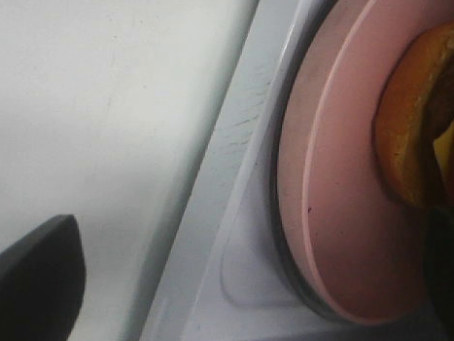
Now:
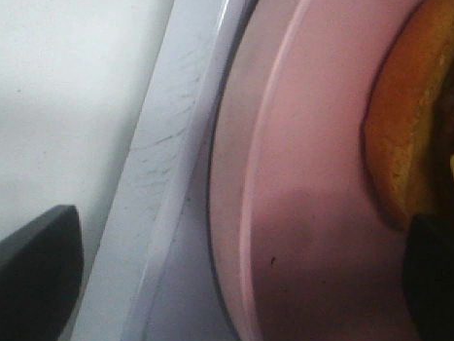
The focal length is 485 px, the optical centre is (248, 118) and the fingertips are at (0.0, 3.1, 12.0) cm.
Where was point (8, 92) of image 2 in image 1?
[139, 87]
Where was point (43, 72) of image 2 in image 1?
[159, 75]
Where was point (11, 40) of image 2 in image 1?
[144, 53]
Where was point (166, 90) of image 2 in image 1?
[244, 89]
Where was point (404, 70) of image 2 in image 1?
[404, 83]
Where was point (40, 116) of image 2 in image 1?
[155, 104]
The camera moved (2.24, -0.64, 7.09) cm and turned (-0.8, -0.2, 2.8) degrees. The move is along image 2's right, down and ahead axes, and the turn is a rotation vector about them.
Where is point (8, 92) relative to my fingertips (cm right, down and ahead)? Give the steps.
Match in image 1: (139, 87)
Lens distortion: small
With the camera's turn undone = (139, 87) rotated by (0.8, 0.2, -2.8) degrees = (139, 86)
Shift in x = 139 - 8 = 131 px
Pixels from centre = 139 - 248 = -109 px
Depth = (focal length * move right - pixels from centre * move ahead) / shift = (485 * 2.24 - (-109) * 7.09) / 131 = (1086.4 - (-772.81)) / 131 = 1859.21 / 131 = 14.2 cm
Right of the camera = (x - centre x) * depth / focal length = (8 - 248) * 14.2 / 485 = -7.0 cm
Down from the camera = (y - centre y) * depth / focal length = (92 - 118) * 14.2 / 485 = -0.8 cm
Offset = (right, down, depth) - fingertips = (-7.0, -0.8, 14.2) - (0.0, 3.1, 12.0) = (-7.0, -3.9, 2.2) cm
Is that point where the fingertips would close? no
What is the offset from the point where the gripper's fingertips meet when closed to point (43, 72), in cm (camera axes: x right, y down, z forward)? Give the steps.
Match in image 1: (159, 75)
Lens distortion: small
With the camera's turn undone = (159, 75) rotated by (0.8, 0.2, -2.8) degrees = (158, 73)
Shift in x = 158 - 43 = 115 px
Pixels from centre = 158 - 248 = -90 px
Depth = (focal length * move right - pixels from centre * move ahead) / shift = (485 * 2.24 - (-90) * 7.09) / 115 = (1086.4 - (-638.1)) / 115 = 1724.5 / 115 = 15.0 cm
Right of the camera = (x - centre x) * depth / focal length = (43 - 248) * 15.0 / 485 = -6.3 cm
Down from the camera = (y - centre y) * depth / focal length = (72 - 118) * 15.0 / 485 = -1.4 cm
Offset = (right, down, depth) - fingertips = (-6.3, -1.4, 15.0) - (0.0, 3.1, 12.0) = (-6.3, -4.5, 3.0) cm
Is that point where the fingertips would close? no
